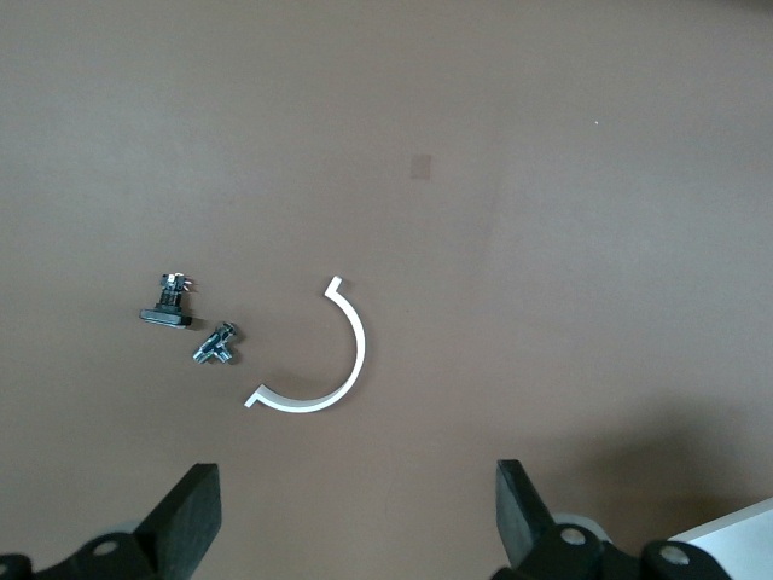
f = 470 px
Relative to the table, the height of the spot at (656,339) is 0 mm.
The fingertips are 414 mm off the table.
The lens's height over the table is 572 mm.
